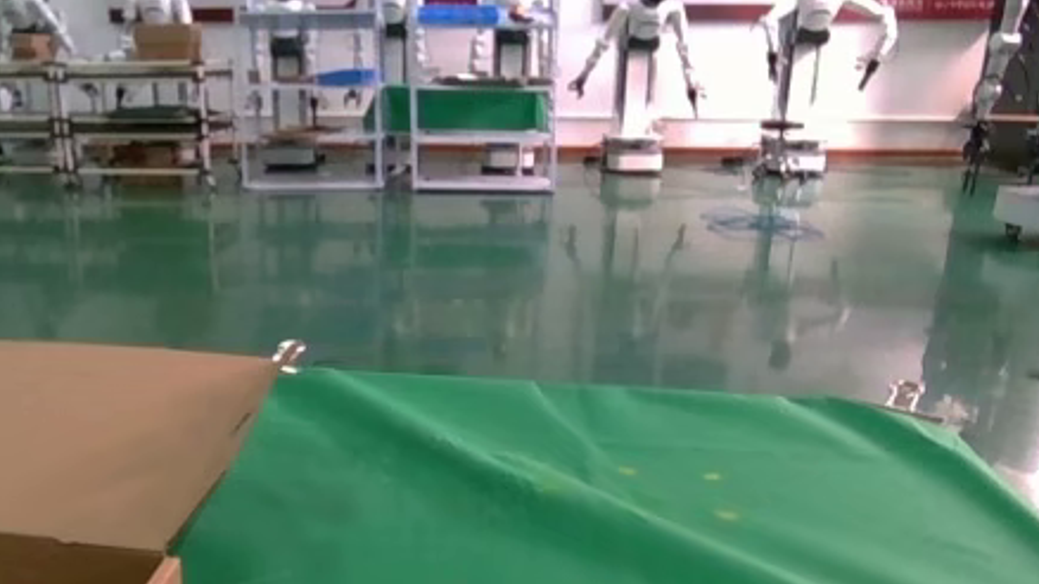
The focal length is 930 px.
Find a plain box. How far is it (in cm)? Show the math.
Position in the image: (157, 41)
Edge pixels: (134, 43), (200, 43)
Size in pixels = 200 − 134 = 66 px
Actual size ≈ 38.8 cm
Depth = focal length × actual size / size in pixels = 930 × 38.8 / 66 = 546.7 cm
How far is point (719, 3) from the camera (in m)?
5.42
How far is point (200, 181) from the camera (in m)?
5.61
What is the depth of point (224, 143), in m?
5.78
